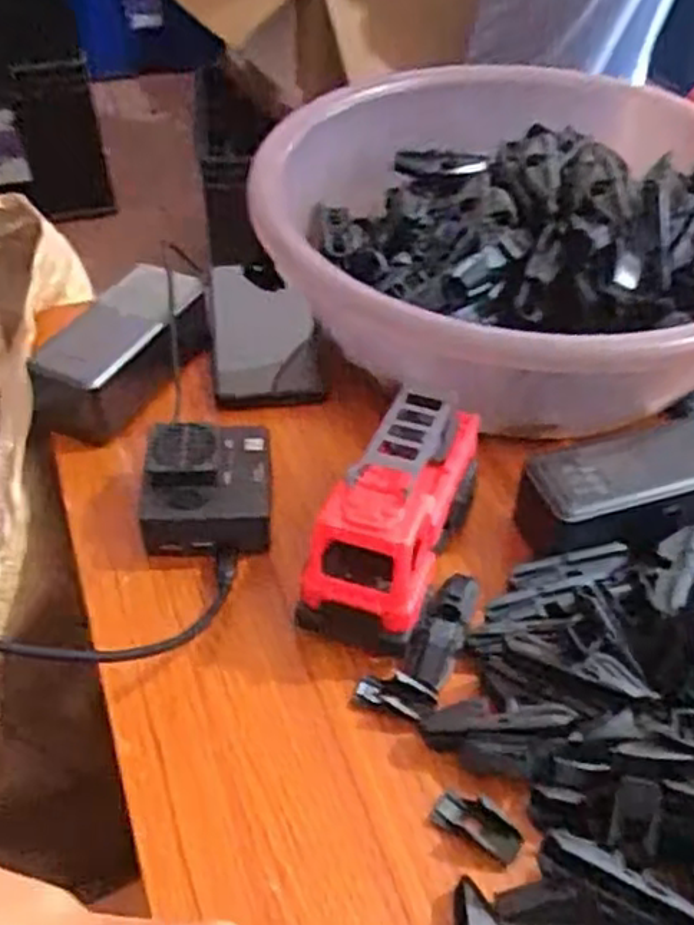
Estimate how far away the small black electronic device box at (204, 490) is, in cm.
51.1
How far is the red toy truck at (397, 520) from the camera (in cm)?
47.4
